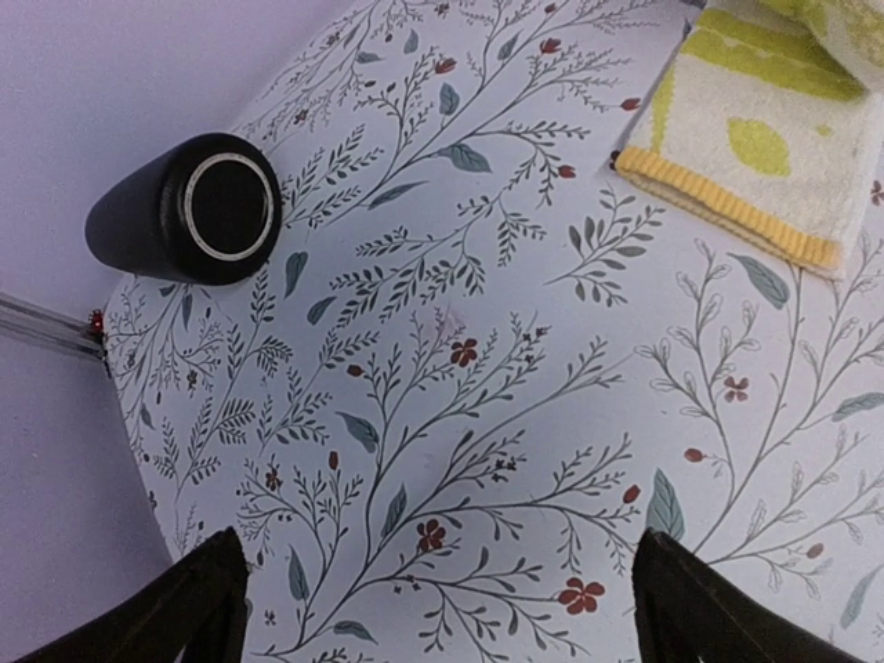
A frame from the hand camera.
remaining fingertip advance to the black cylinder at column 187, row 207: 18.2 cm
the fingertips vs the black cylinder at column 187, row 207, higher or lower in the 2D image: Lower
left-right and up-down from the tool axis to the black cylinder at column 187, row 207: Left 14.5 cm, then up 4.5 cm
